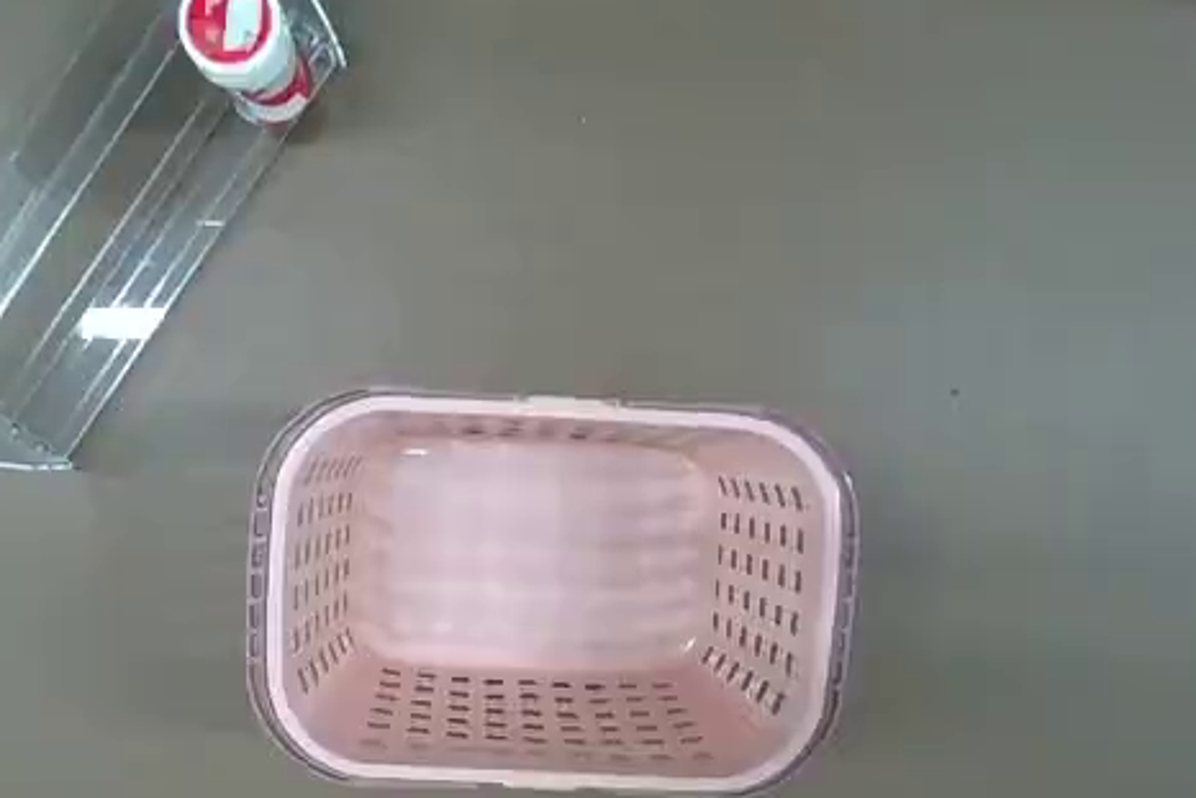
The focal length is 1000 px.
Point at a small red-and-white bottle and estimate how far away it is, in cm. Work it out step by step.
Pixel: (250, 47)
Edges: (211, 82), (283, 10)
Apparent size = sqrt((283 - 211)^2 + (82 - 10)^2) = 102 px
Actual size: about 5.3 cm
Distance = focal length * actual size / apparent size = 1000 * 5.3 / 102 = 52.0 cm
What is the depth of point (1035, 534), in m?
0.677
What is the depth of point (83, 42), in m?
0.612
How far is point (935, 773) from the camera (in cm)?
69.5
